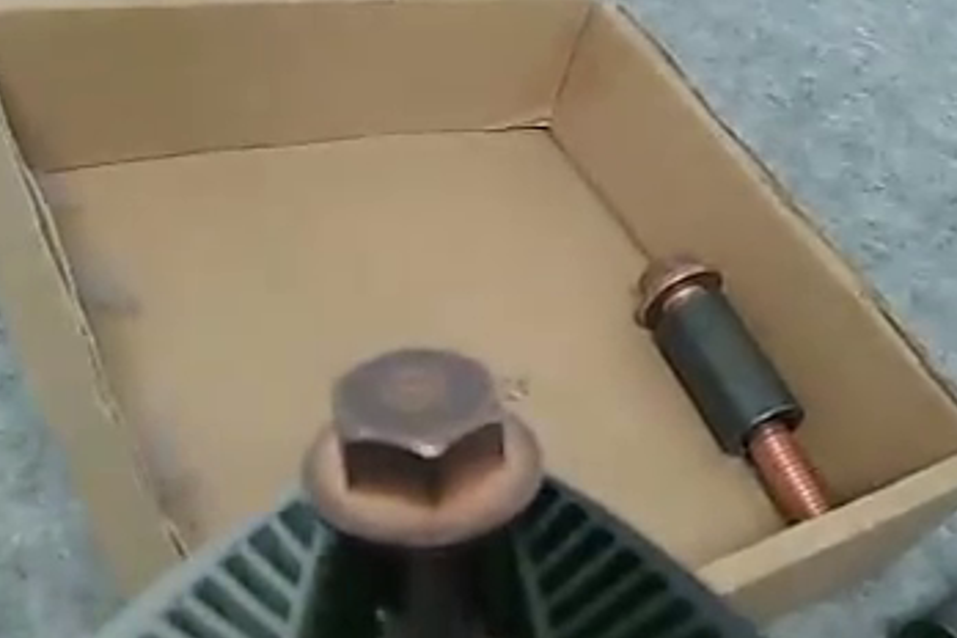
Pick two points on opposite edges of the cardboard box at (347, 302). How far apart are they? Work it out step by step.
Physical size ≈ 17.4 cm
Edges: (1, 302), (881, 302)
Size in pixels = 881 - 1 = 880 px
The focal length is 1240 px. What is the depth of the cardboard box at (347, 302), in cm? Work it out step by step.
Depth = focal length · physical size / size in pixels = 1240 · 17.4 / 880 = 24.5 cm
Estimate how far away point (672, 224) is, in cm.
30.2
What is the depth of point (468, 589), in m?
0.11
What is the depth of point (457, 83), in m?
0.30
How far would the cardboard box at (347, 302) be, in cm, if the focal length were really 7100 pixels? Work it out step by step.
Depth = focal length · physical size / size in pixels = 7100 · 17.4 / 880 = 140.4 cm
